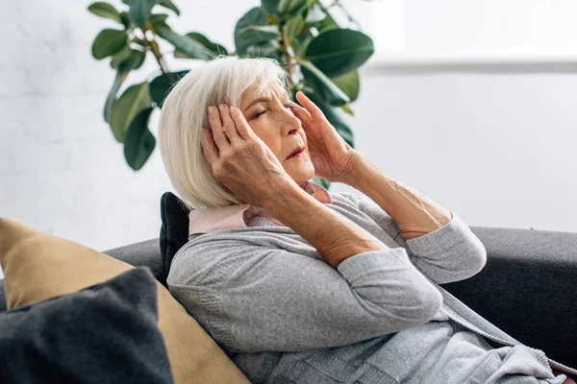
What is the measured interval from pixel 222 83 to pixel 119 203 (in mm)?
1455

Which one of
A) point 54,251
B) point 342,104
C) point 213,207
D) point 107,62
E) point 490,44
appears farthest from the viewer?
point 490,44

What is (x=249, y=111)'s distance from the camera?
4.56ft

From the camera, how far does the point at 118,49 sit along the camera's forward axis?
7.61 ft

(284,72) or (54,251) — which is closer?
(54,251)

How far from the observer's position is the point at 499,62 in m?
3.01

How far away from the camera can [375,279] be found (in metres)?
1.14

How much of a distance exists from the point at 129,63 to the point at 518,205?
1799 mm

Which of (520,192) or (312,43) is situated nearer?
(312,43)

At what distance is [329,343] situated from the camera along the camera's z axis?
1.16 meters

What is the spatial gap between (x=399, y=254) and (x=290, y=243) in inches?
8.4

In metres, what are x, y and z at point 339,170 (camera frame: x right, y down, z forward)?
(0.12, -0.05, 1.62)

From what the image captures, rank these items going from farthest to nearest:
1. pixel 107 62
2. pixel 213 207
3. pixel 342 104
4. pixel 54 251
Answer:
pixel 107 62 → pixel 342 104 → pixel 213 207 → pixel 54 251

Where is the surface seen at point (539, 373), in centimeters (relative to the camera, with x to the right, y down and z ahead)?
(47, 34, 130)

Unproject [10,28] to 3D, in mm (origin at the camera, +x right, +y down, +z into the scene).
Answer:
(-914, -538, 2264)

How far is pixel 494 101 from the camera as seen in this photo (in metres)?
3.05

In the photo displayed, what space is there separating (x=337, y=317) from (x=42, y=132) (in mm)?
1625

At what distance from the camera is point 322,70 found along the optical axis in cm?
225

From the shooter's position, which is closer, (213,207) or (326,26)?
(213,207)

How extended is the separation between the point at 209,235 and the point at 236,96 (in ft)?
0.93

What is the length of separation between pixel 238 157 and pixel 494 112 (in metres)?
2.05

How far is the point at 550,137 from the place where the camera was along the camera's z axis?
115 inches

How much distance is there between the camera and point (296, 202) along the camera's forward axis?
1238mm
